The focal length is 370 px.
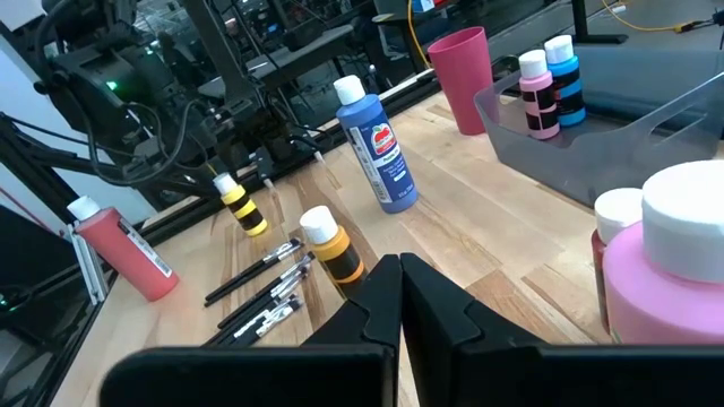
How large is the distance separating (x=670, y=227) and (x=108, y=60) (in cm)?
48.1

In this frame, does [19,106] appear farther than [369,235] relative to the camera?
Yes

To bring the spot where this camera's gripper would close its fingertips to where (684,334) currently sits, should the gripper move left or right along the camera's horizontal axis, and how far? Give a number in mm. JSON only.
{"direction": "right", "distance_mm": 97}

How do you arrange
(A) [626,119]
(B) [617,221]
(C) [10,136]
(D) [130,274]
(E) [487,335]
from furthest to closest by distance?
1. (C) [10,136]
2. (D) [130,274]
3. (A) [626,119]
4. (B) [617,221]
5. (E) [487,335]

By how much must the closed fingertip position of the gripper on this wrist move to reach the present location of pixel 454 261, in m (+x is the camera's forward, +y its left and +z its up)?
(0.235, -0.068, -0.034)

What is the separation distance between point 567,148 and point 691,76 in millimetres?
147

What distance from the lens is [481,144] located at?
50.3cm

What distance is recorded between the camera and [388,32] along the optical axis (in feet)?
9.98

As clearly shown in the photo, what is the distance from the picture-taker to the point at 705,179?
12.9cm

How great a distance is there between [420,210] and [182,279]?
0.36m

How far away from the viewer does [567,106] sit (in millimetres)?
437

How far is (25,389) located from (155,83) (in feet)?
1.33

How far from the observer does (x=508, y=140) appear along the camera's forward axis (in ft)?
1.32

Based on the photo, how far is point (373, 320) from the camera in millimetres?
65

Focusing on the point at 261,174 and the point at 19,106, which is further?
the point at 19,106

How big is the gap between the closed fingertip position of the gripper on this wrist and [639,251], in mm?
105

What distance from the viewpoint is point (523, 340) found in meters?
0.06

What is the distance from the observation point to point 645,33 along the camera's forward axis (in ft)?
8.78

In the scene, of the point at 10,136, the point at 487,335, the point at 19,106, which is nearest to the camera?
the point at 487,335

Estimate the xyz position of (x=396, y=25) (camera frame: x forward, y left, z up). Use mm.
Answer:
(2661, -190, 1311)

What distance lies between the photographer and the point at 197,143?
1.492 ft

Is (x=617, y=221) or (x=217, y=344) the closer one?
(x=617, y=221)

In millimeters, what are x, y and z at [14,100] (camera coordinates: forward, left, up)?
(2738, 2683, 792)

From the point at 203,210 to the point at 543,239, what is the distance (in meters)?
0.60

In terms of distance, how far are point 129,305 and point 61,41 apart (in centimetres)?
35.7

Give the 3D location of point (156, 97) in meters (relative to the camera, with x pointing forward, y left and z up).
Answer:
(0.421, 0.248, 0.125)

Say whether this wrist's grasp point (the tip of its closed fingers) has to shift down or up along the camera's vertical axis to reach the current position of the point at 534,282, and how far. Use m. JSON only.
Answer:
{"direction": "down", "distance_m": 0.042}
